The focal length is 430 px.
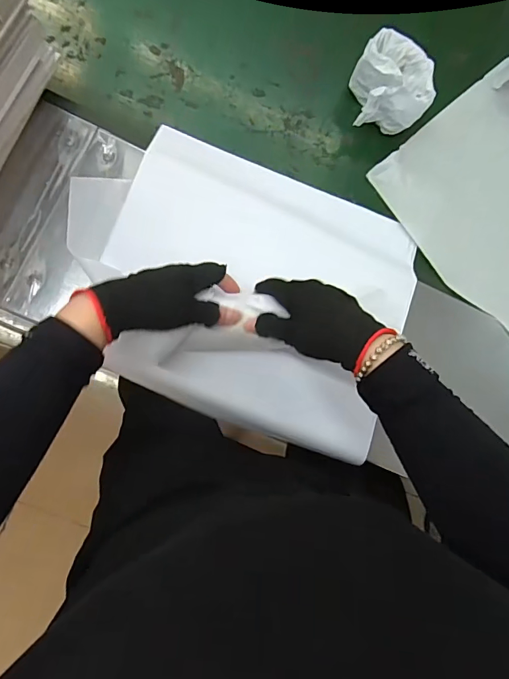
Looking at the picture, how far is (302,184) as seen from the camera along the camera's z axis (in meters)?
0.561

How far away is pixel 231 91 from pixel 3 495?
52.4 centimetres

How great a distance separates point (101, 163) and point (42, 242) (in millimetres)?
113

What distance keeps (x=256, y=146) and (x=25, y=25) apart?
272 millimetres

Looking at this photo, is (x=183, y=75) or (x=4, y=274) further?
(x=183, y=75)

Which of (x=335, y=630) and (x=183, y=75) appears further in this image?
(x=183, y=75)

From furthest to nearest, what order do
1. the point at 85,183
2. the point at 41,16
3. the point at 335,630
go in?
the point at 41,16, the point at 85,183, the point at 335,630

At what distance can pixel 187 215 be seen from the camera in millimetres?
527

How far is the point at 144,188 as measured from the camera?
497 mm

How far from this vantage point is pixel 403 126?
0.555 metres

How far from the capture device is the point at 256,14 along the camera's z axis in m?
0.562

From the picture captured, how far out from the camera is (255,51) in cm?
56.4

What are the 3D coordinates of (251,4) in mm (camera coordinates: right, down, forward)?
(-4, -442, 564)

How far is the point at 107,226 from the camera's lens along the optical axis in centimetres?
47.9

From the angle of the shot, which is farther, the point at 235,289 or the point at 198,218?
the point at 198,218

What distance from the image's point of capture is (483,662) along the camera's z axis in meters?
0.351

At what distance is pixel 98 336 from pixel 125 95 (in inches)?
14.26

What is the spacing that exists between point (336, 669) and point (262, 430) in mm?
244

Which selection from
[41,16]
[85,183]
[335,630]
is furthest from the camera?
[41,16]

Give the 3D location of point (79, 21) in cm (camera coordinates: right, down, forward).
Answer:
(-22.1, -40.1, 53.9)

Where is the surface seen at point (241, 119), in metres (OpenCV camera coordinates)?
(-0.017, -0.286, 0.556)

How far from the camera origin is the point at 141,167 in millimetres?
496

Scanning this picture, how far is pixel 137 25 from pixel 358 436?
1.928ft
